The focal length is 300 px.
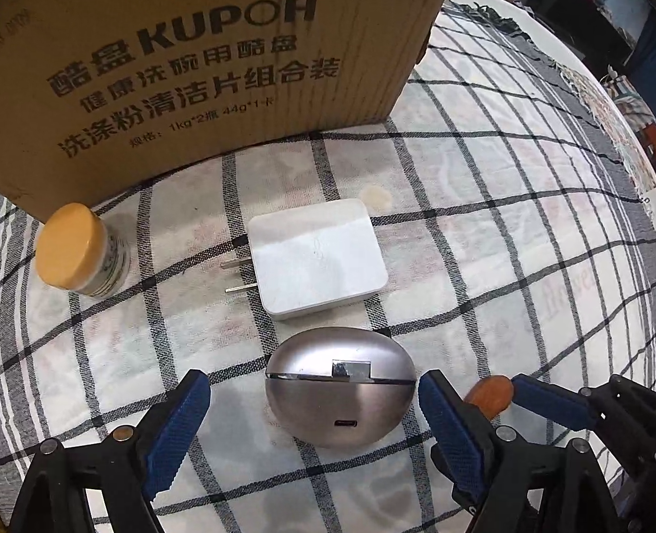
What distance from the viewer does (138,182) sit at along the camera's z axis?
14.0cm

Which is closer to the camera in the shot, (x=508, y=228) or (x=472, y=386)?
(x=472, y=386)

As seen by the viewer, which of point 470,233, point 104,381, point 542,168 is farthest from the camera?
point 542,168

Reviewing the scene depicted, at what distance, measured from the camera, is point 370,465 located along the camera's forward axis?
11.9 centimetres

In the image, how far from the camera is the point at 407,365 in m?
0.112

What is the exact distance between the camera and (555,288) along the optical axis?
0.537ft

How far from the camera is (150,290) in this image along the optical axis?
0.421ft

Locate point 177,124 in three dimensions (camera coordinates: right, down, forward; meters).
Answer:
(-0.069, -0.069, 0.115)

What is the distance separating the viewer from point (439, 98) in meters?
0.196

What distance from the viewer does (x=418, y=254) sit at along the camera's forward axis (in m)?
0.153

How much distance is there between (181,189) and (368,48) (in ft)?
0.396

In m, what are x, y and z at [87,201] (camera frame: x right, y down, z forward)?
(-0.137, -0.042, 0.127)

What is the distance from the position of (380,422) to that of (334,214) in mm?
89

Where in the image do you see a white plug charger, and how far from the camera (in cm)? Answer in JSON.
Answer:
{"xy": [318, 259], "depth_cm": 12.1}

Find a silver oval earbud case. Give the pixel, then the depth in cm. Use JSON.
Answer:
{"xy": [342, 415], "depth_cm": 9.9}

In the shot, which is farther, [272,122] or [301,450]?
[272,122]

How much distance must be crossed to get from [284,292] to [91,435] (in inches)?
5.31

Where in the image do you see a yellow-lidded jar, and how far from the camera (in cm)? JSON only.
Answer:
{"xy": [82, 251], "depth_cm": 9.2}

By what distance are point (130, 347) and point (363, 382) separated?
112mm

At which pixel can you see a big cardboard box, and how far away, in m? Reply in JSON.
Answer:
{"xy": [173, 64], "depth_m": 0.082}

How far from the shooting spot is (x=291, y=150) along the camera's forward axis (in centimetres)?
16.1
